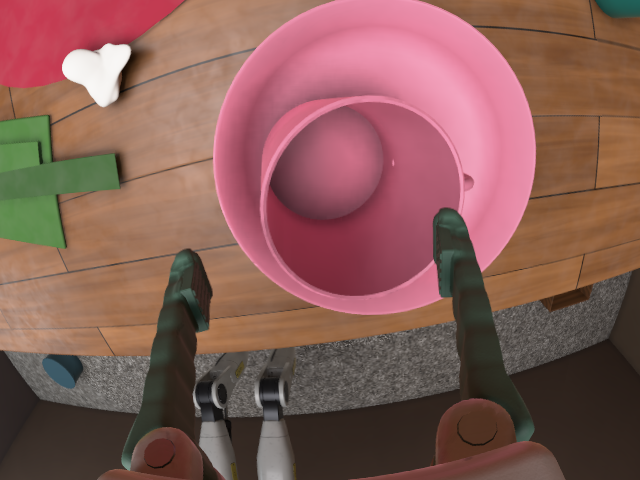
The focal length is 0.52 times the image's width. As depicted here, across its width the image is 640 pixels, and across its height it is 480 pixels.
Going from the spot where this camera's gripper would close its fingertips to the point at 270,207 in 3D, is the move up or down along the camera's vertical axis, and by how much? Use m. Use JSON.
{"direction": "up", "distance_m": 0.036}

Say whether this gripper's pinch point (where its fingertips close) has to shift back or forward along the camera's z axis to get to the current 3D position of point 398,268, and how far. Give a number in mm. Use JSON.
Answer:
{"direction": "forward", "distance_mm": 94}

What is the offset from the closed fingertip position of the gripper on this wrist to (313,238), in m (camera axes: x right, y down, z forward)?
(-0.005, -0.009, 0.160)

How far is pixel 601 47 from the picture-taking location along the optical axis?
0.306 m

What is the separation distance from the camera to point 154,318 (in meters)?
0.497

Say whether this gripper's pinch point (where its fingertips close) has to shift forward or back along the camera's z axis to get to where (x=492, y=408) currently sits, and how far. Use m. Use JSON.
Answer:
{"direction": "back", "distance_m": 0.114}

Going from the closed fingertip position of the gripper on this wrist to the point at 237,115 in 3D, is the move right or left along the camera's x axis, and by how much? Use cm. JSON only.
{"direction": "left", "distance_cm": 7.9}

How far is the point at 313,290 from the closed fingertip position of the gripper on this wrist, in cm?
6.9

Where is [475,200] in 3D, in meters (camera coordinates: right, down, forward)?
(0.194, -0.049, 0.379)

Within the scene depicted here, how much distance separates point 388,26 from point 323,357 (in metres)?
1.464

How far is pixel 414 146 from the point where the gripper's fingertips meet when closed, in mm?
162

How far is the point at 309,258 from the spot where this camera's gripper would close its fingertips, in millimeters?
108

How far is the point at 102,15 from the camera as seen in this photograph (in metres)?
0.294

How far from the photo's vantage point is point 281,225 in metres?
0.299

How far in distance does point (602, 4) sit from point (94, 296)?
3.103 feet

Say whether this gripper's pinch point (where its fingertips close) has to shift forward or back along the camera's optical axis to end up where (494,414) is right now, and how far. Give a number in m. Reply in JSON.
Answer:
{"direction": "back", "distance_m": 0.116}

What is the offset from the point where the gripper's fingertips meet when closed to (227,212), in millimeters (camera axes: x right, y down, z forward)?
(-92, -35, 148)

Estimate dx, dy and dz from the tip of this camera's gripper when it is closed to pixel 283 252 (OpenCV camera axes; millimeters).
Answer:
(-25, 2, 66)

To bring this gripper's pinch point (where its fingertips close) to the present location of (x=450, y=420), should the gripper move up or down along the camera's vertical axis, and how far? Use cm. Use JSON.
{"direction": "down", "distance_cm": 3.3}

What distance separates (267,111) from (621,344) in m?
2.455
